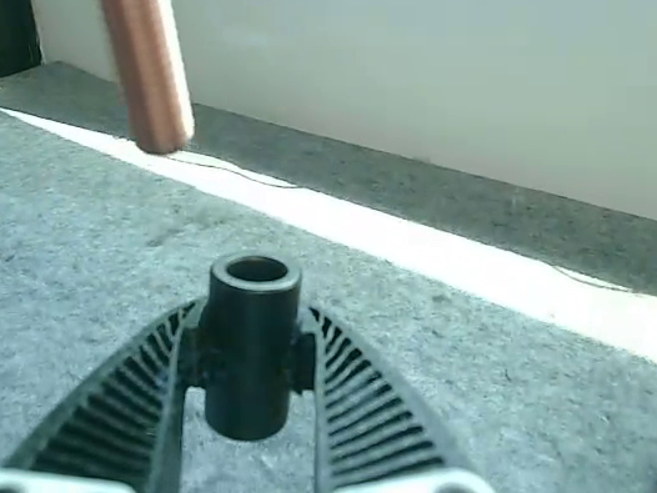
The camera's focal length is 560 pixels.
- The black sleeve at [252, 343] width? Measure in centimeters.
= 2.0
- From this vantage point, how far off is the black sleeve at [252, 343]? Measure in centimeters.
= 11.2
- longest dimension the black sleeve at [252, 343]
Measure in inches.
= 1.6
